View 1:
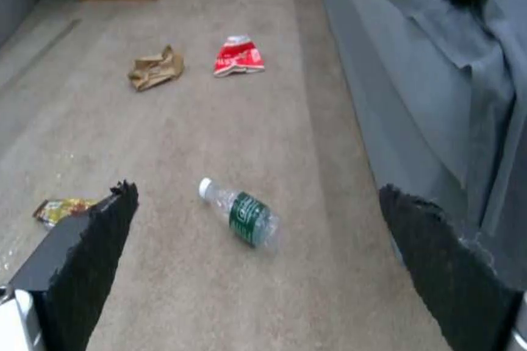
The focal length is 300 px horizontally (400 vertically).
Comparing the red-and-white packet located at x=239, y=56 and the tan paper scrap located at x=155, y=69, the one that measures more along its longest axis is the tan paper scrap.
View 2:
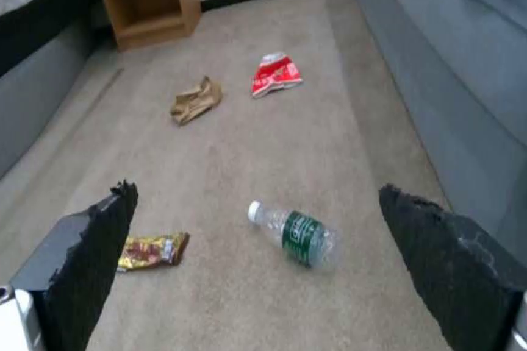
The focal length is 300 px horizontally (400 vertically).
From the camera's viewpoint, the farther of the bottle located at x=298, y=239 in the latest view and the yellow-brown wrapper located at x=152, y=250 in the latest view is the yellow-brown wrapper.
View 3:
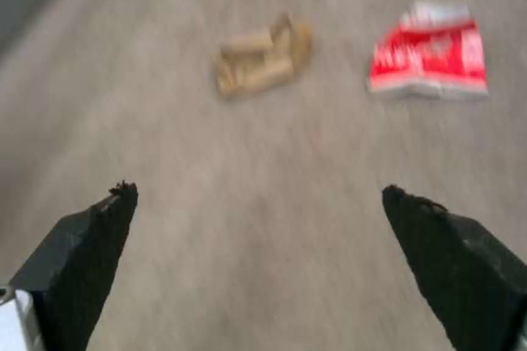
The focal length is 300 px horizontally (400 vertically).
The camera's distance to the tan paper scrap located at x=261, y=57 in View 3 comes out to 506 millimeters.
